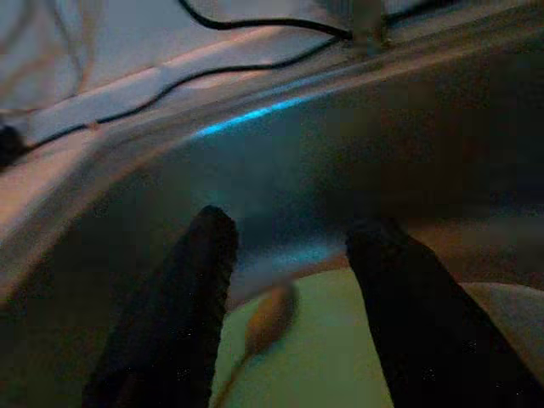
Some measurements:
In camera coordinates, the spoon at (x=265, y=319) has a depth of 11.5 inches.
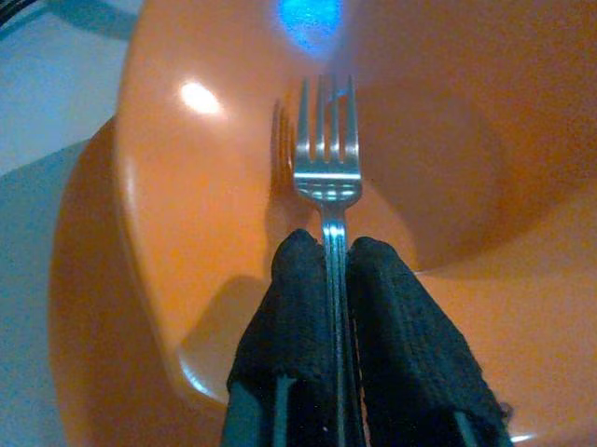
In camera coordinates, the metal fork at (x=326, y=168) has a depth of 5.2 inches.
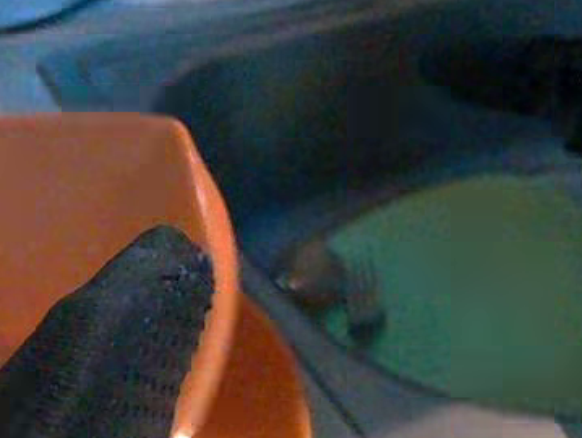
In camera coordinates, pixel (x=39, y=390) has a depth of 2.6 inches.
